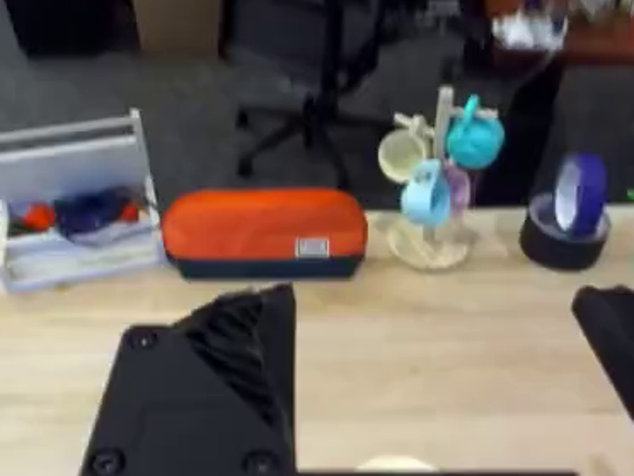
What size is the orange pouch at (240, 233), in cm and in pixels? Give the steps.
Physical size: about 23.1 cm
Endpoints: (162, 233), (365, 233)
Size in pixels = 365 - 162 = 203 px
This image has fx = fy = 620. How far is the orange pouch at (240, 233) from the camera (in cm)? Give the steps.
Distance = focal length * physical size / size in pixels = 620 * 23.1 / 203 = 70.6 cm
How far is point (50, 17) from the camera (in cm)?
305.8
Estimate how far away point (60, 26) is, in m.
3.090
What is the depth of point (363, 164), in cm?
241.0
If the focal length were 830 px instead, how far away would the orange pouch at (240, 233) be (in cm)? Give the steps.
Distance = focal length * physical size / size in pixels = 830 * 23.1 / 203 = 94.4 cm
